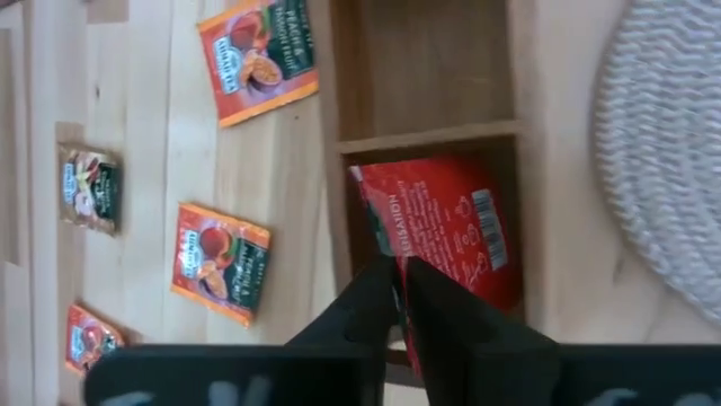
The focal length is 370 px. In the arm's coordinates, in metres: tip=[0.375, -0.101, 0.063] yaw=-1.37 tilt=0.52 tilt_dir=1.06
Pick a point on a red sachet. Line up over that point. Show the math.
Red sachet: pixel (442, 241)
Going straight down, the gripper lands at: (441, 240)
Error right in the image ≈ 0.011 m
Error up in the image ≈ 0.007 m
Image right, in the arm's axes = (cos(yaw), sin(yaw)) = (cos(-1.37), sin(-1.37)) = (0.199, -0.980)
Image up, in the arm's axes = (-sin(yaw), cos(yaw)) = (0.980, 0.199)
Move = error right × image right + error up × image up = 0.011 × (0.199, -0.980) + 0.007 × (0.980, 0.199) = (0.009, -0.009) m
Target = tip + move = (0.375, -0.101) + (0.009, -0.009) = (0.384, -0.110) m
Distance to move = √(0.009² + (-0.009)²) = 0.013 m
Lined up before the move (within 0.02 m)? 0.013 < 0.02, so yes
